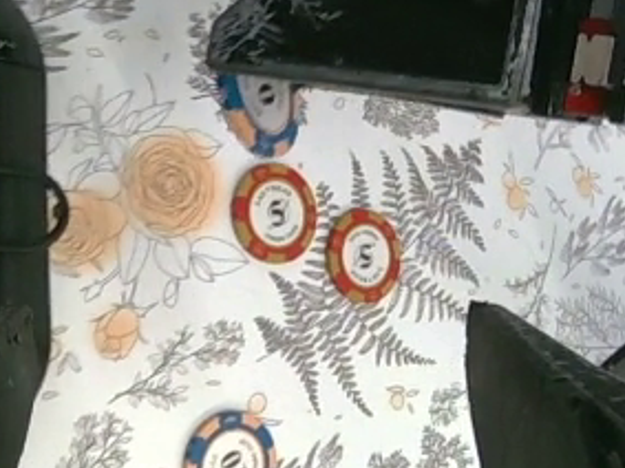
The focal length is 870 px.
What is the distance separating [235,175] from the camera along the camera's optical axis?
0.335m

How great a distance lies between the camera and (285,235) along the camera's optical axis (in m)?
0.345

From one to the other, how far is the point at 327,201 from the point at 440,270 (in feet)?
0.235

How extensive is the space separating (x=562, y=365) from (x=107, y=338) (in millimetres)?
210

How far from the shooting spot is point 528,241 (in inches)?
17.41

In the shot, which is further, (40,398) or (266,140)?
(266,140)

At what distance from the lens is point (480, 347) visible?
14.1cm

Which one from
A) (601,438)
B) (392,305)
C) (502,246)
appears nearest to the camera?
(601,438)

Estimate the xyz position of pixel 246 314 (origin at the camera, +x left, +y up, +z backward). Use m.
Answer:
(0.026, -0.031, -0.334)

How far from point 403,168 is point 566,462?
0.294m

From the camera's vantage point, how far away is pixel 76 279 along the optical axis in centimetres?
29.1

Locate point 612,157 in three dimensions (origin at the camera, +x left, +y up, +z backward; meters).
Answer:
(-0.166, 0.043, -0.492)

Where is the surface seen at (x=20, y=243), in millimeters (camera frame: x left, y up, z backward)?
(88, -3, -255)

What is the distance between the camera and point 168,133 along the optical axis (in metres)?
0.318

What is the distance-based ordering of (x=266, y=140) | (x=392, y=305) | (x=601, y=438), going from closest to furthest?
(x=601, y=438)
(x=266, y=140)
(x=392, y=305)

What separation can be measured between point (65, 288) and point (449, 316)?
7.33 inches

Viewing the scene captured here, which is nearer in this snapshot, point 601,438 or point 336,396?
point 601,438

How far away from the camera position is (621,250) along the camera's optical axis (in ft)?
1.611

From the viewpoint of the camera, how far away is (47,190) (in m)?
0.265

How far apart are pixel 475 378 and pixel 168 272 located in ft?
0.617

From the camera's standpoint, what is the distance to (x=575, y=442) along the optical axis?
9.9 cm

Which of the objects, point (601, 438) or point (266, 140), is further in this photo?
point (266, 140)
